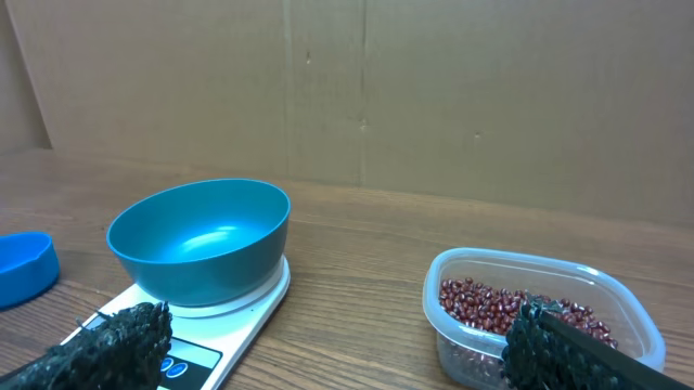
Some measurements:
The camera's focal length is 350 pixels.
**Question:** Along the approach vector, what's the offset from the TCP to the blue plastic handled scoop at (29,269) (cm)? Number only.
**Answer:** 22.7

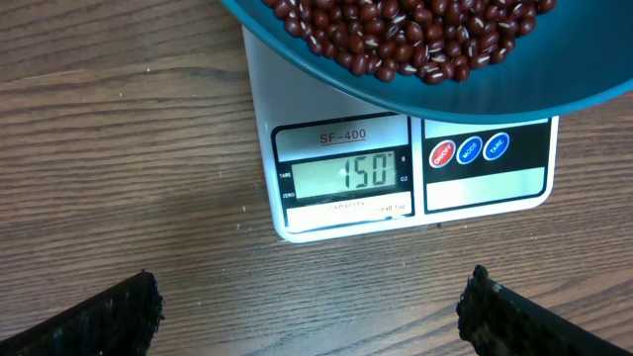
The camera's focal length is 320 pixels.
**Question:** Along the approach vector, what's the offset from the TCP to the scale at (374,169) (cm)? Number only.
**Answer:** 7.8

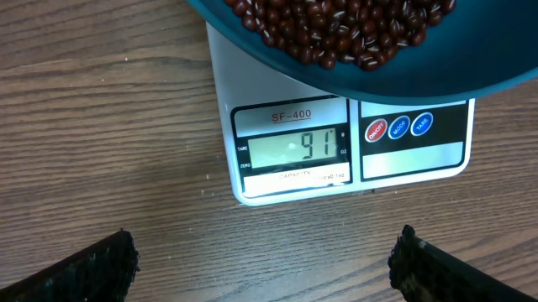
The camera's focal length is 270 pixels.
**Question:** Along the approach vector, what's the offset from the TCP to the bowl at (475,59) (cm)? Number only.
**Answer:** 3.6

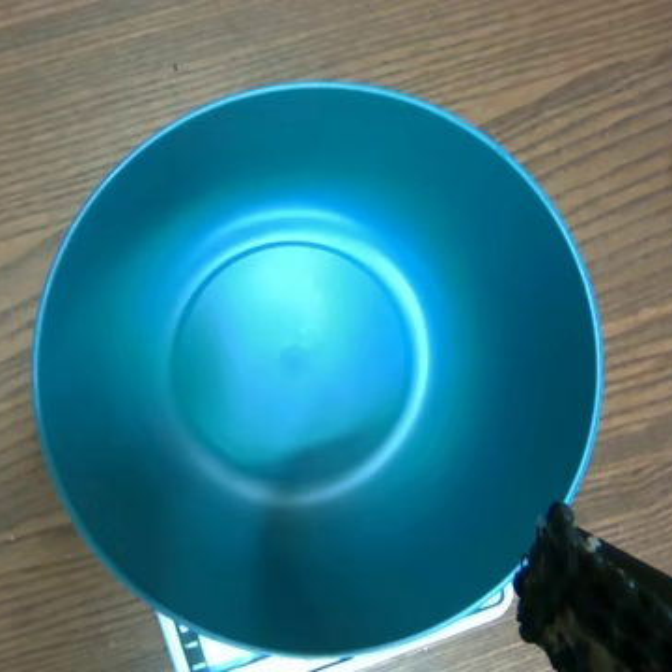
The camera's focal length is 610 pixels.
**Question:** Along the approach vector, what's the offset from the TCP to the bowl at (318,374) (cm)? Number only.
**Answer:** 13.9

